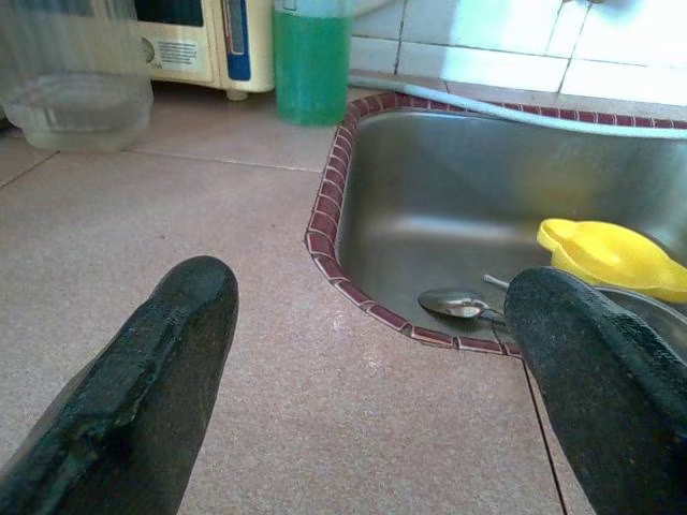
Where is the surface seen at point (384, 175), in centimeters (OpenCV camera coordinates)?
(3.9, -8.5, 45.2)

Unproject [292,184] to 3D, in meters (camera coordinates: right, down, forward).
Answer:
(-0.035, -0.047, 0.278)

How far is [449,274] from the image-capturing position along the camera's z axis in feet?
1.501

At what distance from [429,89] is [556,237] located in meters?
0.199

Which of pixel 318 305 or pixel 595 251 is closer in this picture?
pixel 318 305

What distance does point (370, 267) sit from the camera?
0.442 meters

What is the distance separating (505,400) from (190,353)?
5.09 inches

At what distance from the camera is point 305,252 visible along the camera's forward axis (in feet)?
0.729

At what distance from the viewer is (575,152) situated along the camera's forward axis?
44.4 cm

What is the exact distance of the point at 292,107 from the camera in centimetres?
34.5

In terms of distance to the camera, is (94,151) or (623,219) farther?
(623,219)

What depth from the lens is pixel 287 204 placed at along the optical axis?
10.15 inches

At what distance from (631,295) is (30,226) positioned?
1.485ft

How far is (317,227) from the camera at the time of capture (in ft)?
0.795

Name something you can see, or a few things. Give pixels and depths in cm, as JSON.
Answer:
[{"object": "spoon", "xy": [463, 306], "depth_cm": 42.3}]

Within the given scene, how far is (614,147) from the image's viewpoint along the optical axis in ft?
1.429

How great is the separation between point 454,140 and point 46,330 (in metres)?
0.390

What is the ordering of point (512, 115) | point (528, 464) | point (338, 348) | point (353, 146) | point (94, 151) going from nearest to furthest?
point (528, 464), point (338, 348), point (94, 151), point (353, 146), point (512, 115)
